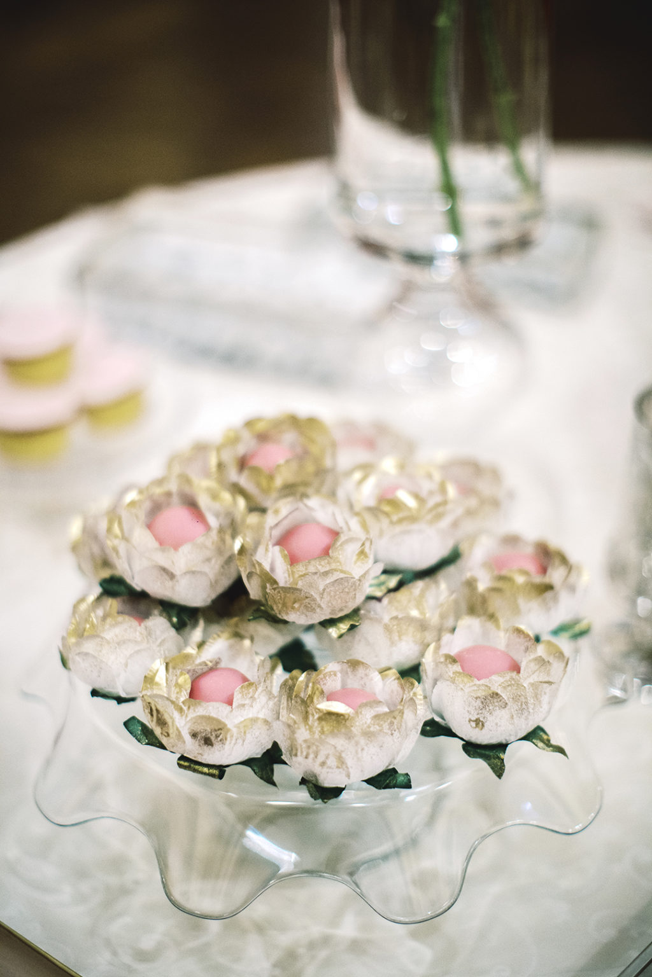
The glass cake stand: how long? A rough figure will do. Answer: 22 cm
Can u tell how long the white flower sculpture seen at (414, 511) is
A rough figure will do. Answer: 6 cm
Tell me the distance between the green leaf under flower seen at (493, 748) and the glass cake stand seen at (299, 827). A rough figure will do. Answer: 9 cm
